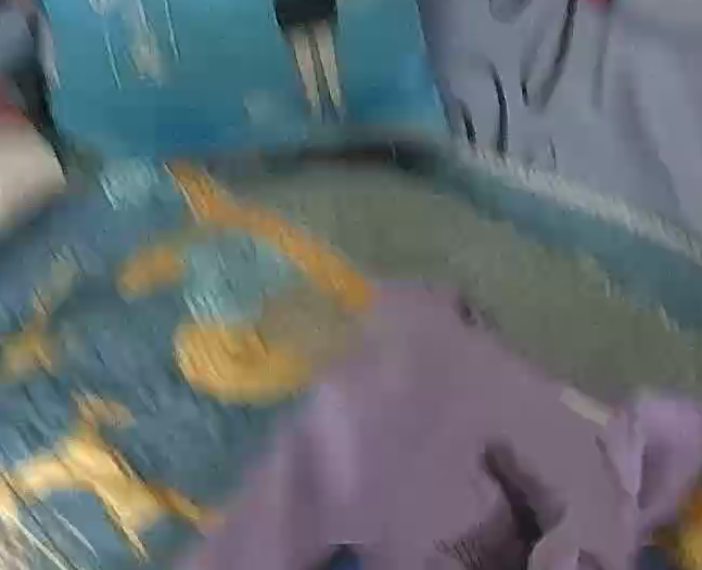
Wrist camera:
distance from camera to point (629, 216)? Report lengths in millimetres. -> 567 mm, roughly.
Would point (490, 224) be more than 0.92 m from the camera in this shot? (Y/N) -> N.
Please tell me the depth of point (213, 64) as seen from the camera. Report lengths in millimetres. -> Its depth is about 600 mm.
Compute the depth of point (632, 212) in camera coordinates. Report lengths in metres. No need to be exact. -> 0.57 m or so.
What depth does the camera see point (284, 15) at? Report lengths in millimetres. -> Close to 585 mm.
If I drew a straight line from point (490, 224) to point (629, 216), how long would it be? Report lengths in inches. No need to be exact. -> 4 in or so.
